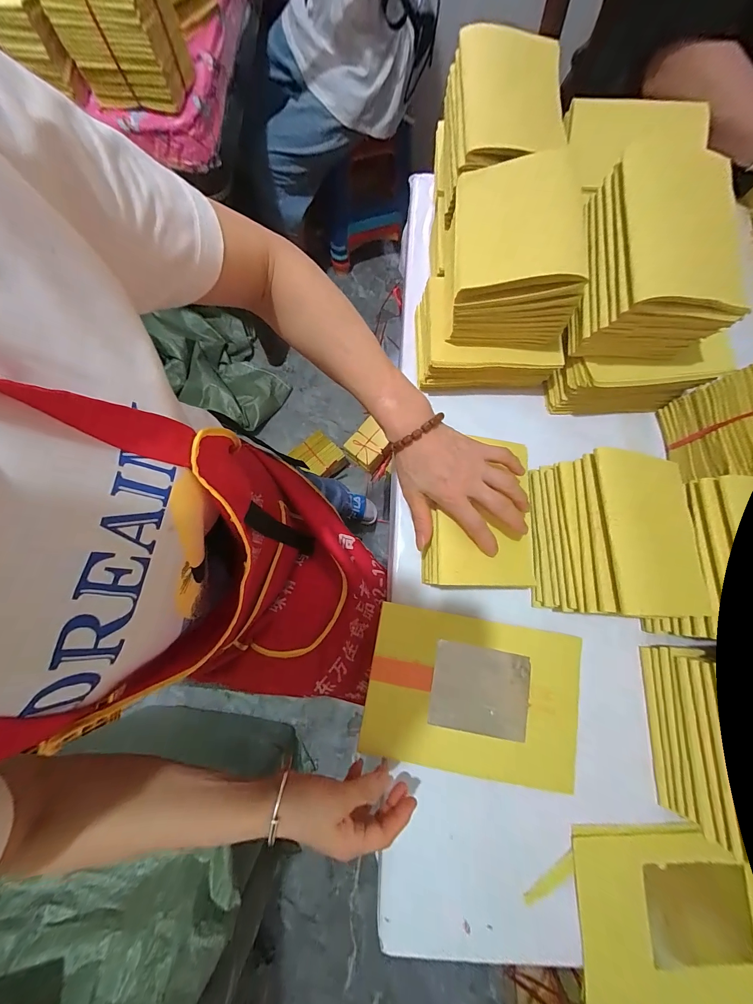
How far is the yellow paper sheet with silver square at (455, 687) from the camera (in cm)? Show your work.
Edges: (369, 677), (578, 717)
Real span ≈ 23.3 cm
Apparent span = √((578 − 369)² + (717 − 677)²) = 213 px
Focal length ≈ 340 px
Distance from the camera = focal length × real span ÷ apparent span = 340 × 23.3 ÷ 213 = 37.2 cm
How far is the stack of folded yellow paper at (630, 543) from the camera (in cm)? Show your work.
Edges: (531, 533), (695, 533)
Real span ≈ 17.5 cm
Apparent span = 695 − 531 = 164 px
Distance from the camera = focal length × real span ÷ apparent span = 340 × 17.5 ÷ 164 = 36.3 cm
